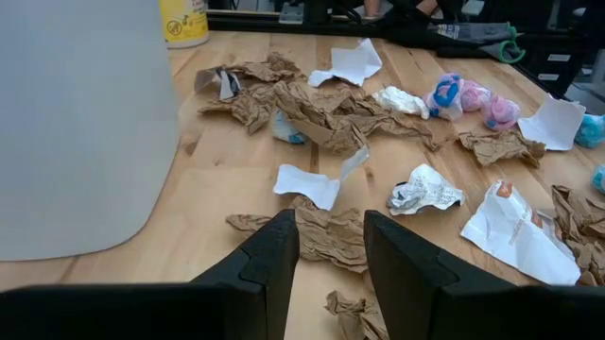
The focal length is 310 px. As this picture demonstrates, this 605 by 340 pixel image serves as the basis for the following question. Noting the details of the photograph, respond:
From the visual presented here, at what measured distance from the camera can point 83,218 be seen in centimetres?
20.2

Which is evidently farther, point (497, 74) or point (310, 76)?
point (497, 74)

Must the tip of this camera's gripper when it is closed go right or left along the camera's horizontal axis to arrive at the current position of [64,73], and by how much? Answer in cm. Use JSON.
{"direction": "left", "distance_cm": 13.2}

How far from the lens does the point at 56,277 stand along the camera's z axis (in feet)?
0.68

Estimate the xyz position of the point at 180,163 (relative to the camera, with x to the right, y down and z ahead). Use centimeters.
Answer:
(-12.5, -0.9, 30.5)

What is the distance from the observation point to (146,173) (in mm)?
246

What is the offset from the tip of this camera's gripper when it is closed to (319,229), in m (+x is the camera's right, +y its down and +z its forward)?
(0.001, 0.024, 0.126)

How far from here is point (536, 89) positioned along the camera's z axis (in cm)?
49.1

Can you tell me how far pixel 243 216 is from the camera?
23.9cm

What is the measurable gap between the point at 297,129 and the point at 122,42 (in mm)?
173

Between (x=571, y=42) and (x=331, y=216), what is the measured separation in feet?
2.50

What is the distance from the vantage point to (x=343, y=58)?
1.606 feet

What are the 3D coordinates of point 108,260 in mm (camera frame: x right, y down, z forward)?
(-142, 63, 220)

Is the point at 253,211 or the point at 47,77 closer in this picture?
the point at 47,77

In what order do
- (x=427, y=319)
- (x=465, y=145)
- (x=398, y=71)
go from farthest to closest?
(x=398, y=71)
(x=465, y=145)
(x=427, y=319)

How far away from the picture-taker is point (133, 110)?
0.22 meters

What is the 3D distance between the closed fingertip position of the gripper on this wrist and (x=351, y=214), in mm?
143

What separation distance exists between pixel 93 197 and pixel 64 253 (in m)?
0.06

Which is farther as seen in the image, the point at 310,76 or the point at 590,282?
the point at 310,76

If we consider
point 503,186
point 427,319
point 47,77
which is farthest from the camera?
point 503,186

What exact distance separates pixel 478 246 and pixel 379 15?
1.969ft

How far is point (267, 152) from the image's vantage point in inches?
12.82

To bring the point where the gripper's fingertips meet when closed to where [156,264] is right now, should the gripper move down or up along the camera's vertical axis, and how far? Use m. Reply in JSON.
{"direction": "down", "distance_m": 0.047}

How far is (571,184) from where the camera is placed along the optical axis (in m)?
0.31

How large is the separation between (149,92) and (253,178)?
11.5 centimetres

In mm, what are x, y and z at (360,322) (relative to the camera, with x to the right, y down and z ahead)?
(33, 89, 181)

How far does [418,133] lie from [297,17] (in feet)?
1.50
